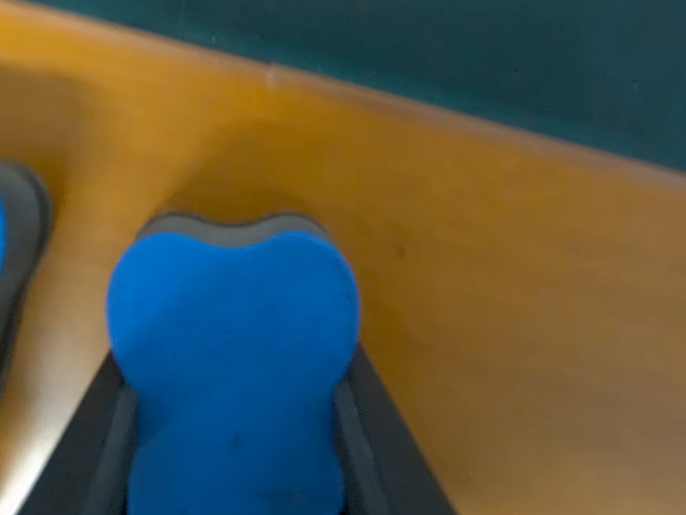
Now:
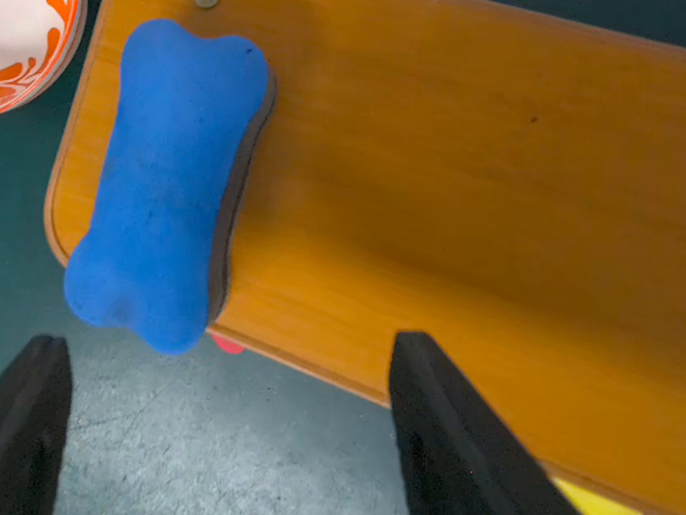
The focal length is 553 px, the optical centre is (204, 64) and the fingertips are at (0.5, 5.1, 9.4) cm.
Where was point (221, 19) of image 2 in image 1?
out of view
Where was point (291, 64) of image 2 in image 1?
[70, 176]
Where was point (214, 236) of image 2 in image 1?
out of view
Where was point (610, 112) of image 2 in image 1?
[496, 236]
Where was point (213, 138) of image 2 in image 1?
out of view
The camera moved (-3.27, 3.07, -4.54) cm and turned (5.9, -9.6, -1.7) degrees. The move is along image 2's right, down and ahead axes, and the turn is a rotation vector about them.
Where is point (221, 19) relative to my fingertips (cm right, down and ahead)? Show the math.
Same point in image 1: out of view, so can't triangulate
Depth ≈ 16.0 cm
Right of the camera = (x - centre x) * depth / focal length = (221 - 204) * 16.0 / 553 = 0.5 cm
Down from the camera = (y - centre y) * depth / focal length = (19 - 64) * 16.0 / 553 = -1.3 cm
From the fingertips = (right, down, depth) - fingertips = (0.5, -1.3, 16.0) - (0.5, 5.1, 9.4) = (0.0, -6.4, 6.6) cm
Is that point where the fingertips would close? no
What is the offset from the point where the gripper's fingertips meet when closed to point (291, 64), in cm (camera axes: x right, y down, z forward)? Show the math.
Same point in image 1: (70, 176)
Lens distortion: small
With the camera's turn undone = (70, 176) rotated by (-5.9, 9.6, 1.7) degrees = (159, 230)
Disparity in y = 230 - 64 = 166 px
Pixels from centre = 230 - 64 = 166 px
Depth = (focal length * move down - pixels from centre * move ahead) / disparity = (553 * 3.07 - 166 * (-4.54)) / 166 = (1697.71 - (-753.64)) / 166 = 2451.35 / 166 = 14.8 cm
Right of the camera = (x - centre x) * depth / focal length = (291 - 204) * 14.8 / 553 = 2.3 cm
Down from the camera = (y - centre y) * depth / focal length = (64 - 64) * 14.8 / 553 = 0.0 cm
From the fingertips = (right, down, depth) - fingertips = (2.3, 0.0, 14.8) - (0.5, 5.1, 9.4) = (1.8, -5.1, 5.4) cm
Is that point where the fingertips would close? no
